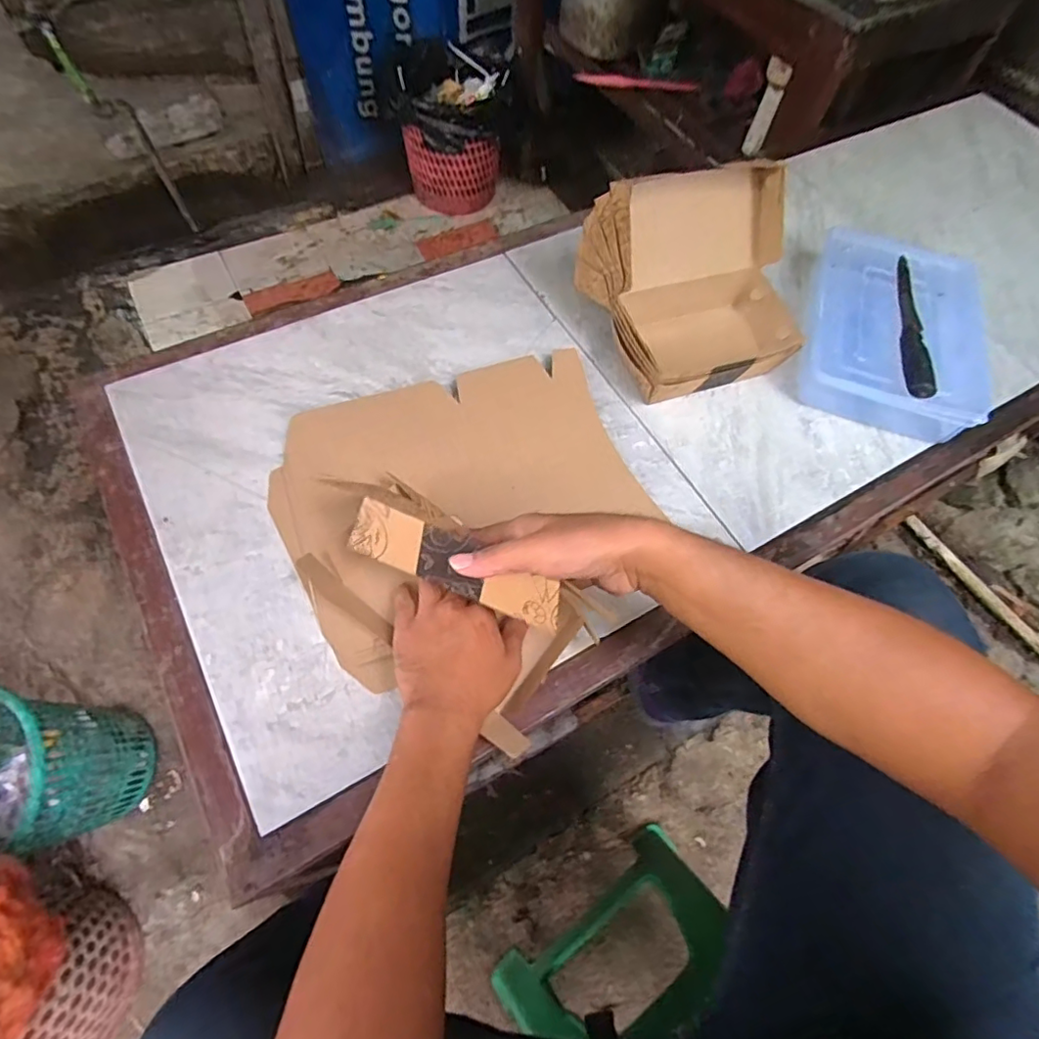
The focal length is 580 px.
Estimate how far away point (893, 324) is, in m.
0.663
